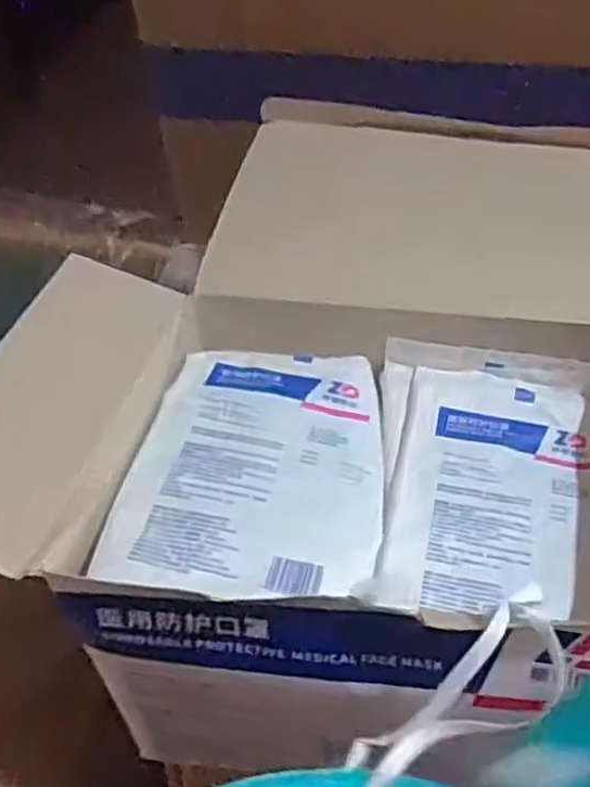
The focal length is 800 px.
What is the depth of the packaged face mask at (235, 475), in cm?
41.3
